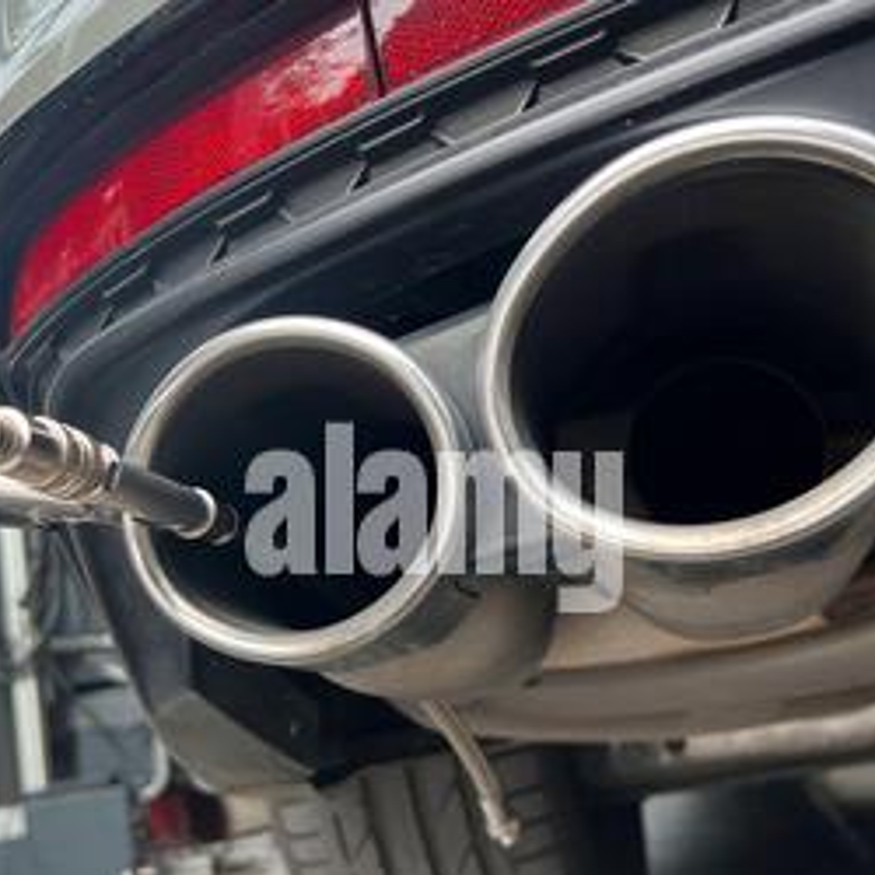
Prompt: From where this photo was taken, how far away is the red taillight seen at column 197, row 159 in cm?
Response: approx. 80.2 centimeters

